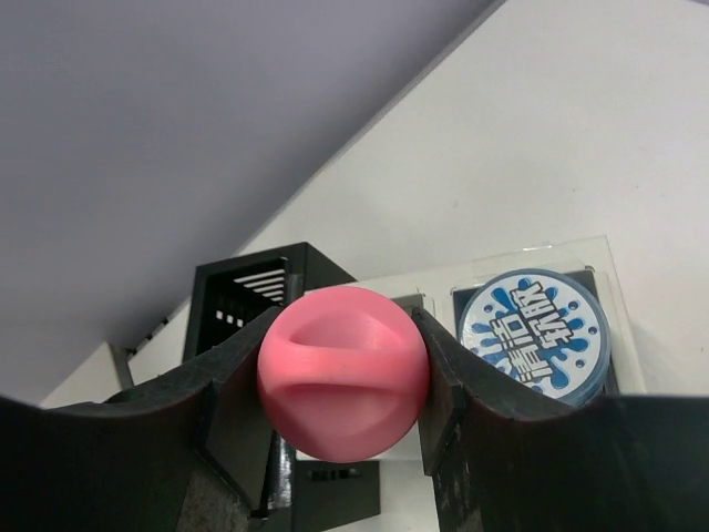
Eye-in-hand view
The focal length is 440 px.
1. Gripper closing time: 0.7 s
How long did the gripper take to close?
0.7 s
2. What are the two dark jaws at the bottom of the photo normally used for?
They are used to grip and hold objects.
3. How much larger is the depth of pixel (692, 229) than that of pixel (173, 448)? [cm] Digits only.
26.4
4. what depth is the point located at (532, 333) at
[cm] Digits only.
19.2
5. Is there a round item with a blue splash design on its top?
Yes, there is.
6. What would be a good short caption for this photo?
Gripper holding a round pink object
